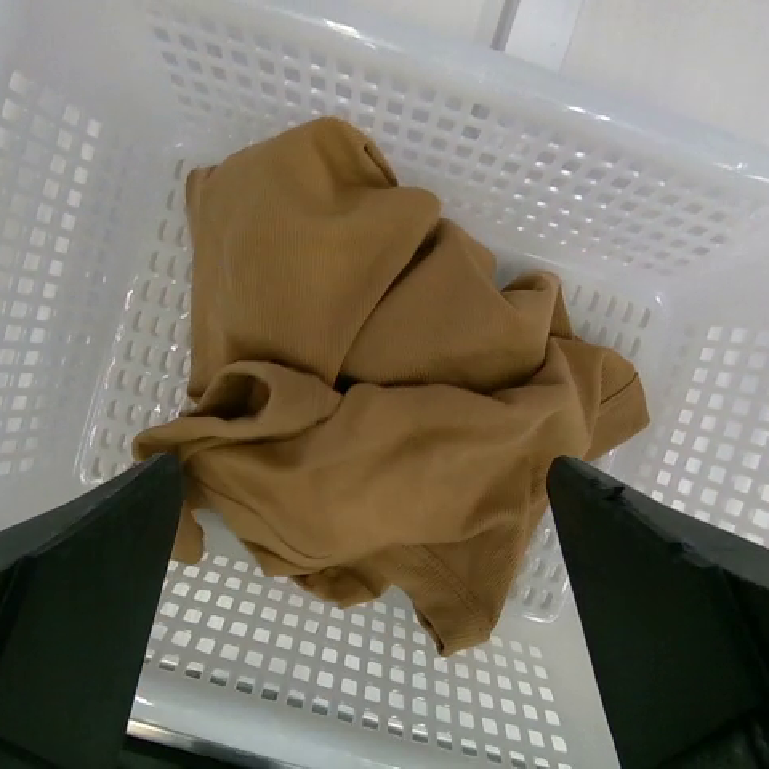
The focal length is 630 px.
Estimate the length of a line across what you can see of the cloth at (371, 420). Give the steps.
True size ≈ 19.3 cm
Endpoints: (192, 288), (530, 537)
Apparent size = √((530 - 192)² + (537 - 288)²) = 420 px
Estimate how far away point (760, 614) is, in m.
0.070
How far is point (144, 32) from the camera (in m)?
0.234
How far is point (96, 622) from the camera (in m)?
0.101
